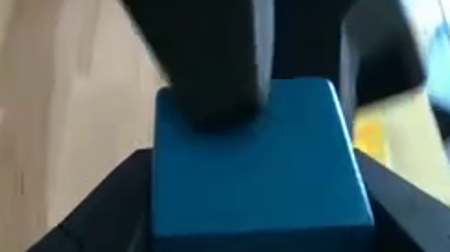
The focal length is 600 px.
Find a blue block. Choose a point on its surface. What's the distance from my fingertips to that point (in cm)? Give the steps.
Where the fingertips would meet: at (245, 174), depth ≈ 10.9 cm
Blue block: at (259, 199), depth ≈ 7.9 cm
Forward = object depth − fingertip depth = 7.9 − 10.9 = -3.0 cm
Right of the fingertips ≈ -0.1 cm
Down from the fingertips ≈ -0.2 cm
Straight-line distance = √(forward² + right² + down²) = √((-3.0)² + (-0.1)² + (-0.2)²) = 3.0 cm
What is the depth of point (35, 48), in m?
0.453
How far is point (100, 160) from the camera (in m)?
0.427
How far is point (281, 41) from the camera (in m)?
0.150
